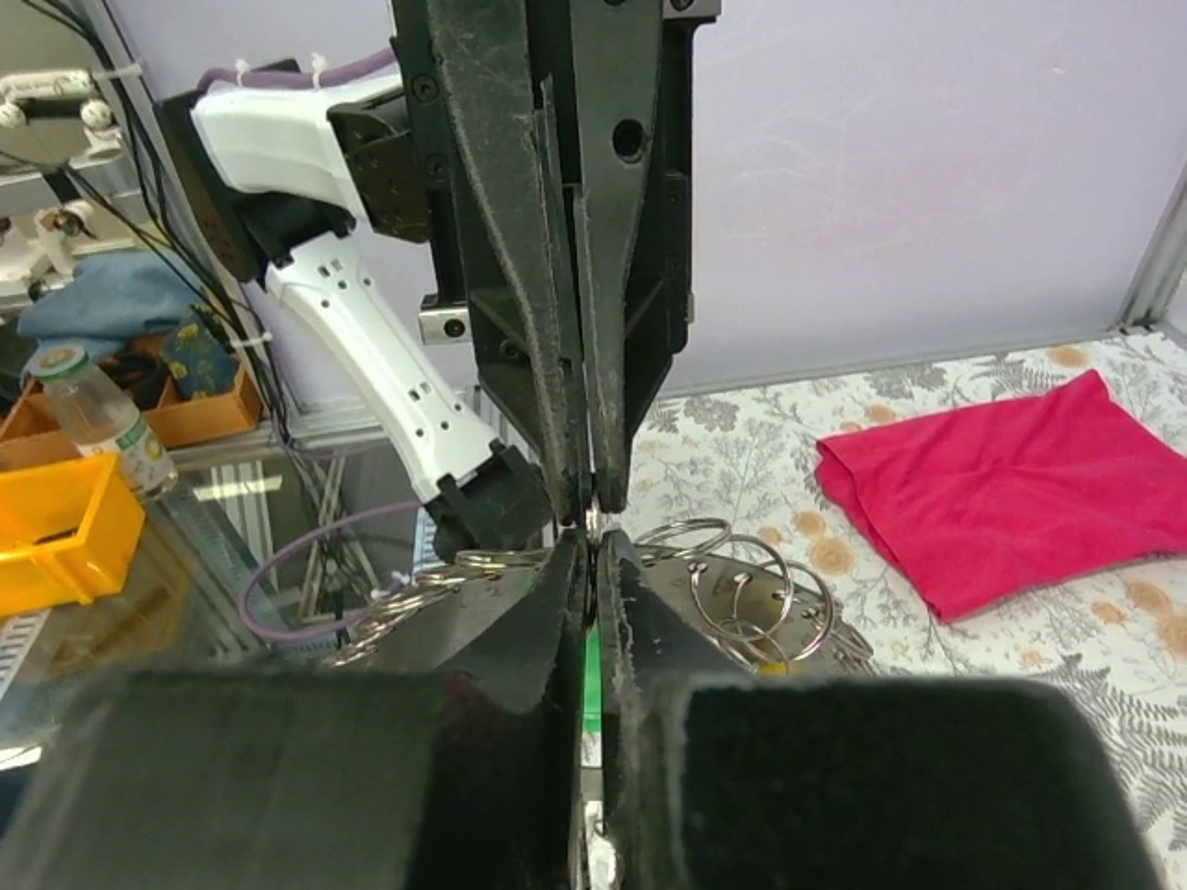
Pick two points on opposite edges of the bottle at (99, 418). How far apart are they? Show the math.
True span ~ 16.8 cm
Opposite edges: (46, 347), (156, 494)
Apparent span = sqrt((156 - 46)**2 + (494 - 347)**2) = 184 px
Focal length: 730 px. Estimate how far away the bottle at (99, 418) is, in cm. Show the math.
Distance from the camera = focal length * true span / apparent span = 730 * 16.8 / 184 = 66.7 cm
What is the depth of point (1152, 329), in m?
0.842
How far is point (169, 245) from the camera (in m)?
0.687
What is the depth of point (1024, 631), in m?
0.555
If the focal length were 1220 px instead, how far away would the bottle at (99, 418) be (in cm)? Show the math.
Distance from the camera = focal length * true span / apparent span = 1220 * 16.8 / 184 = 111.4 cm
